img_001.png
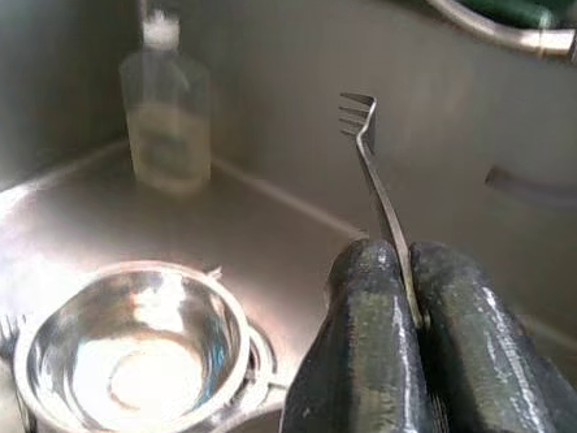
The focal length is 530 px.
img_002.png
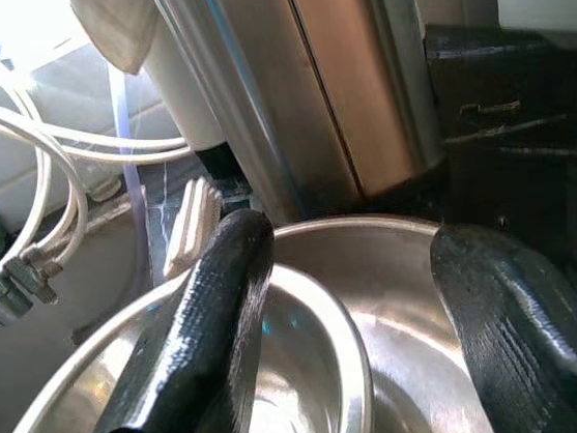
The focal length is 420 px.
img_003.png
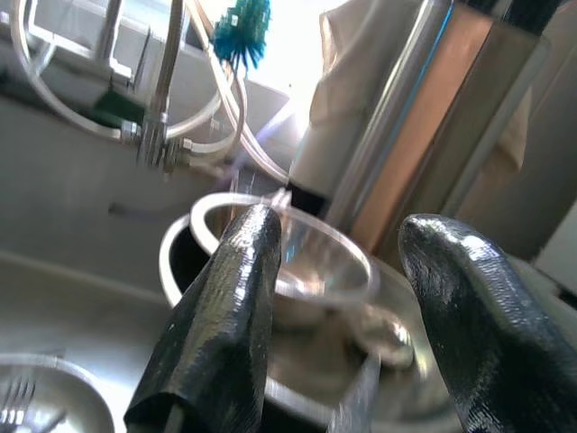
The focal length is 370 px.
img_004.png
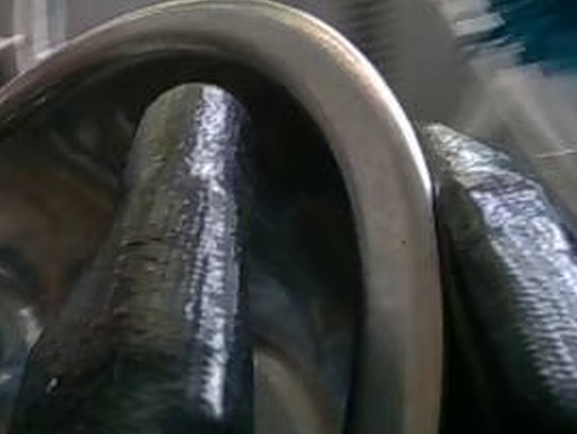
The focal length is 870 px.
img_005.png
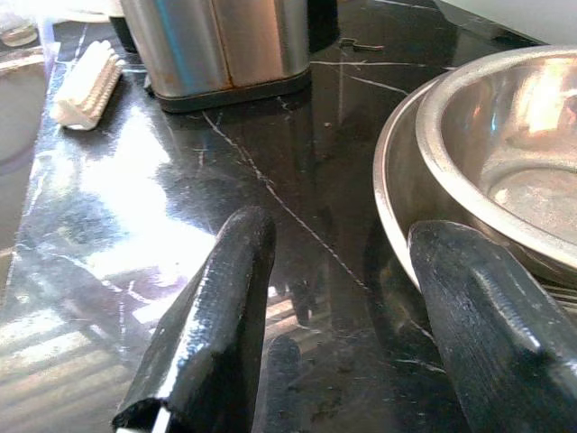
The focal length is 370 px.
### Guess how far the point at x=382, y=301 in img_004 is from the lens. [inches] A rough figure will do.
Approx. 3 inches

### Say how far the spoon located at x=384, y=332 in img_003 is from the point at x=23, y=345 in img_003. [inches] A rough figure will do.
Approx. 15 inches

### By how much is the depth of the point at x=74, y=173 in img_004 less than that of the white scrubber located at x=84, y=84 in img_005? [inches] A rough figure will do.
4 inches

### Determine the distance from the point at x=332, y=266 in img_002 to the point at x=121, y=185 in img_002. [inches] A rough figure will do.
Approx. 11 inches

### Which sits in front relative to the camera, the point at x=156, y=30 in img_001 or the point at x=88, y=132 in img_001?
The point at x=156, y=30 in img_001

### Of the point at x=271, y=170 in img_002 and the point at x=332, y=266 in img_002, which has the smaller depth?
The point at x=332, y=266 in img_002

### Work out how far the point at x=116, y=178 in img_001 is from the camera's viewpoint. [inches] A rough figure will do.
Approx. 21 inches

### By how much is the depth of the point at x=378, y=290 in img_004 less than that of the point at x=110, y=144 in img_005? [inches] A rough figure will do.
6 inches

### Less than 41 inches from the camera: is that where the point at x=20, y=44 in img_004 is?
Yes

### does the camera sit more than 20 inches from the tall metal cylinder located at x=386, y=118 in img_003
No

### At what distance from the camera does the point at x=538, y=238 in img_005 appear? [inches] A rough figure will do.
Approx. 4 inches

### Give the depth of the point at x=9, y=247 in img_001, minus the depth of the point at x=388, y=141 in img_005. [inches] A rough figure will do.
12 inches

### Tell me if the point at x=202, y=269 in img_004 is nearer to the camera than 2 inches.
No

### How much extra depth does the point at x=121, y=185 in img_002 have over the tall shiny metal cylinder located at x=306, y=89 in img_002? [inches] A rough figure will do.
Approx. 8 inches

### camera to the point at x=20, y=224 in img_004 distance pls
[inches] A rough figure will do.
Approx. 6 inches

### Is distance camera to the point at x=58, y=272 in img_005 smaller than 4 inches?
No

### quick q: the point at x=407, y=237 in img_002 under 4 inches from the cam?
No

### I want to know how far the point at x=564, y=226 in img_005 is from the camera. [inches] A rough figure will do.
Approx. 6 inches

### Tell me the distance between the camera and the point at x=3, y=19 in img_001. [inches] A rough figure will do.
Approx. 17 inches

